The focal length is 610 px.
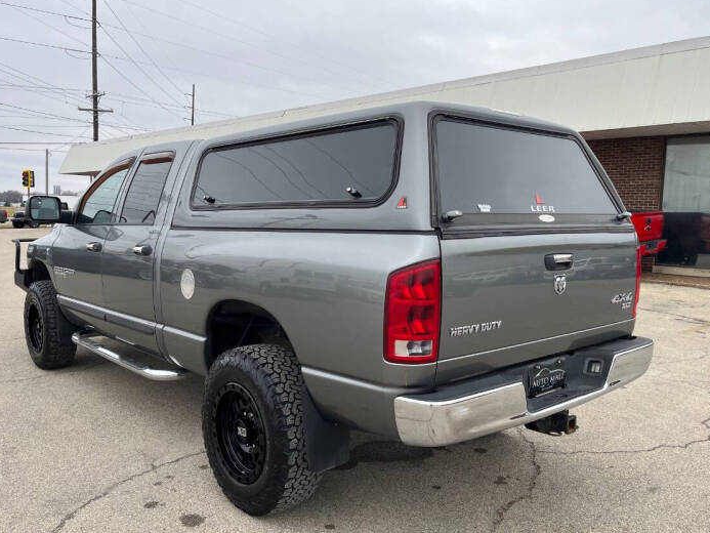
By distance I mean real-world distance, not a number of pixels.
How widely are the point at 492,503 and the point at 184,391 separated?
273 cm

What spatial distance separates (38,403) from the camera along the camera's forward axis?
4.53 meters

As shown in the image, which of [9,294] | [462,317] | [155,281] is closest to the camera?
[462,317]

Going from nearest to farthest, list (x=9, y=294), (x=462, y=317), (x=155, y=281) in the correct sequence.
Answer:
(x=462, y=317) → (x=155, y=281) → (x=9, y=294)

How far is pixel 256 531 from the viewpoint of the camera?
9.29 feet

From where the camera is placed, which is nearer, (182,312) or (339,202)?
(339,202)

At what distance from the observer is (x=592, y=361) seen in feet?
10.5

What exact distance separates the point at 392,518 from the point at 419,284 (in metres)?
1.31

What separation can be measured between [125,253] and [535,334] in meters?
2.68

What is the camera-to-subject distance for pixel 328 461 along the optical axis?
2.83 metres

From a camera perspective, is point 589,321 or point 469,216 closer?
point 469,216

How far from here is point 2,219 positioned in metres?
39.6

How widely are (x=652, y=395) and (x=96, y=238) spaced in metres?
4.57

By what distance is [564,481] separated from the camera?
343 centimetres

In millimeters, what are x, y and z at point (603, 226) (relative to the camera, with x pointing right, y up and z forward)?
(1351, 220, 3333)

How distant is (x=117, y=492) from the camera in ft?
10.3

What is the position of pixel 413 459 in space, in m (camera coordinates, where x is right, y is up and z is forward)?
(0.35, -1.16, 3.66)

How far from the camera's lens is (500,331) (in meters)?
2.70

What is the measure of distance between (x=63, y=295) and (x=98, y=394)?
0.92 metres

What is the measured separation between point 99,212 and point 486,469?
3360mm

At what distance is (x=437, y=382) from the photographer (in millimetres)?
2518

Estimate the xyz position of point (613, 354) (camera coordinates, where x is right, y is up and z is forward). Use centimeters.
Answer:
(132, -45, 315)

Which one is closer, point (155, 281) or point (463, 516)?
point (463, 516)
